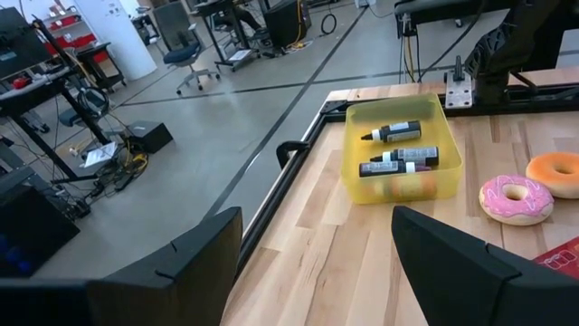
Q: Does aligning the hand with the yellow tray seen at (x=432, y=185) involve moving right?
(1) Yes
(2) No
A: (1) Yes
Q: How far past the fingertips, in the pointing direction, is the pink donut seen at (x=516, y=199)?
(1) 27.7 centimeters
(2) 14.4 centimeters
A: (1) 27.7 centimeters
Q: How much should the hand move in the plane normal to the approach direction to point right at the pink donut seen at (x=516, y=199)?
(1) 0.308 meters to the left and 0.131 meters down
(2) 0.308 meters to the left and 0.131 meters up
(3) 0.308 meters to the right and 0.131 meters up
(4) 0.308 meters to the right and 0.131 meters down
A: (4) 0.308 meters to the right and 0.131 meters down
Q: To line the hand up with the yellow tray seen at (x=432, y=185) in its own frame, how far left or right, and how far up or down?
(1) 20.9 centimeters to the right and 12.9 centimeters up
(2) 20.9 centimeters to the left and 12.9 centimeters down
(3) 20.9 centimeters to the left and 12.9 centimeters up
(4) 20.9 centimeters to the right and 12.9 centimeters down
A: (4) 20.9 centimeters to the right and 12.9 centimeters down
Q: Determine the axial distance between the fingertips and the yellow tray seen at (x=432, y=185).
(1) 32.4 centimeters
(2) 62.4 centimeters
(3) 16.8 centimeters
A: (1) 32.4 centimeters
